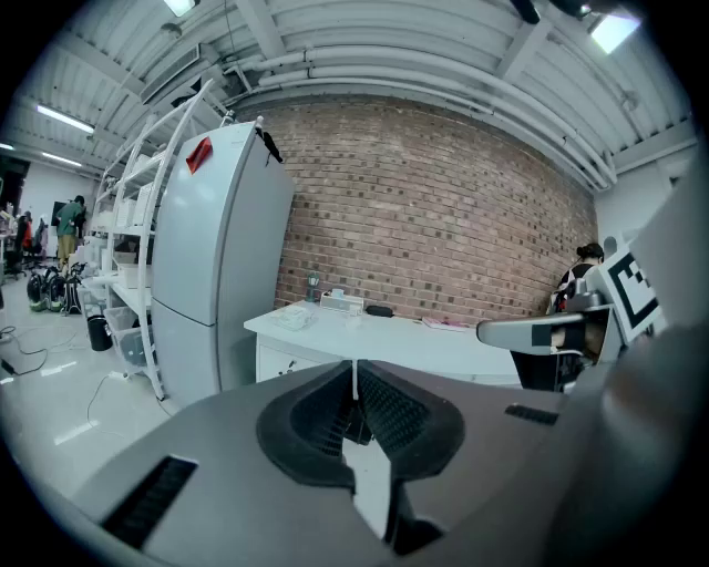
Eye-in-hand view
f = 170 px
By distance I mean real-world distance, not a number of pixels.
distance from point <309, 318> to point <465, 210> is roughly 47.3 inches
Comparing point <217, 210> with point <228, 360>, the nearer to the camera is point <217, 210>.
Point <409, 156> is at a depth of 39.0 inches.
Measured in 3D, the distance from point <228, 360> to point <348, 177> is 50.6 inches.
